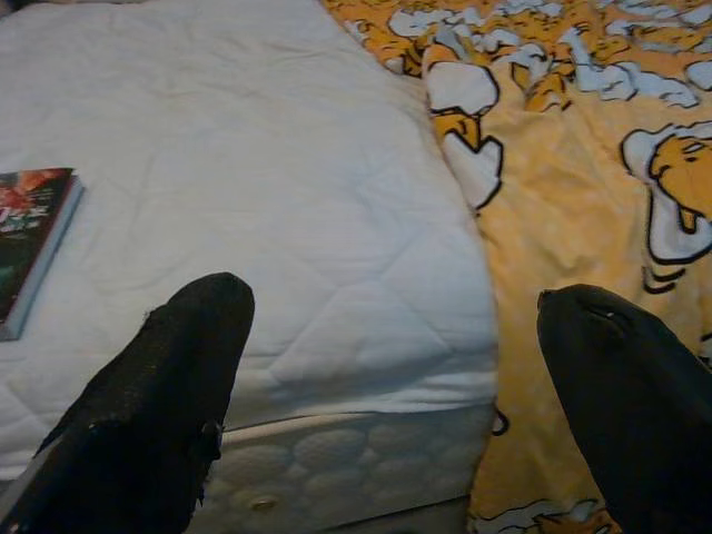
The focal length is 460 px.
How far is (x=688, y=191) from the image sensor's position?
0.421 metres

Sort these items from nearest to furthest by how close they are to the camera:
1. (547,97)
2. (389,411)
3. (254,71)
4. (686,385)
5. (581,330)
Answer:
(686,385) → (581,330) → (389,411) → (547,97) → (254,71)

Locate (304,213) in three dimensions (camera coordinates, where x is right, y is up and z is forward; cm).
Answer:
(-5.3, 5.4, 43.5)

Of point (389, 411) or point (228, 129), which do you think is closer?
point (389, 411)

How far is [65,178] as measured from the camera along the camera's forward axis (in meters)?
0.441

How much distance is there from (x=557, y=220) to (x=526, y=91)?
0.171m

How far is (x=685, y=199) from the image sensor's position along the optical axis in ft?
1.360

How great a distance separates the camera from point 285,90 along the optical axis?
641 mm

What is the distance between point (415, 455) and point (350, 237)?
0.221m

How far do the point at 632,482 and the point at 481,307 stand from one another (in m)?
0.319

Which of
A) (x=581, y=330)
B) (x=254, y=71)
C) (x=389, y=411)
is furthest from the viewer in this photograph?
(x=254, y=71)

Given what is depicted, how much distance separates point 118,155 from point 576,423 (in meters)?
0.559

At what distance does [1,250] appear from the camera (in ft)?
1.241

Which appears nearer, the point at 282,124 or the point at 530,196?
the point at 530,196

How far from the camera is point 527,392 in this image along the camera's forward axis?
38.9 centimetres

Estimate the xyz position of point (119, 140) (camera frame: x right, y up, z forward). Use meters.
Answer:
(-0.289, 0.156, 0.541)

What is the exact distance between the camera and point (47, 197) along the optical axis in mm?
423

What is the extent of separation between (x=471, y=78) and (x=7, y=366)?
0.518m

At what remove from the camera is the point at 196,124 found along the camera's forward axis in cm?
57.0

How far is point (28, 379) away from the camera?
1.082ft

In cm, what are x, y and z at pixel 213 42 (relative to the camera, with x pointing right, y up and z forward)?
(-26.1, 40.6, 80.2)

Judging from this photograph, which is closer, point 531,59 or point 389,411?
point 389,411

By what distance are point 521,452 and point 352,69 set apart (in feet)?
1.887
